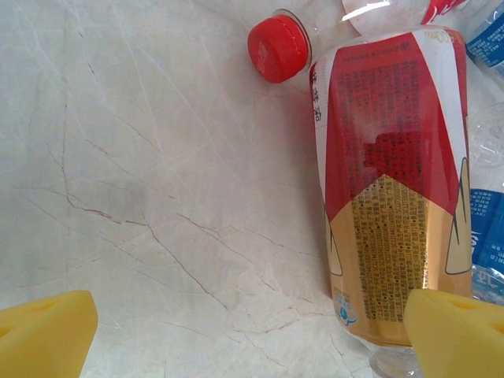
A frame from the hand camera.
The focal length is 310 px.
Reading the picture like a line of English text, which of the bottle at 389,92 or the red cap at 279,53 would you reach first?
the red cap
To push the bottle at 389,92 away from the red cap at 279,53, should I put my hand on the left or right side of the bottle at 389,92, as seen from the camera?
left
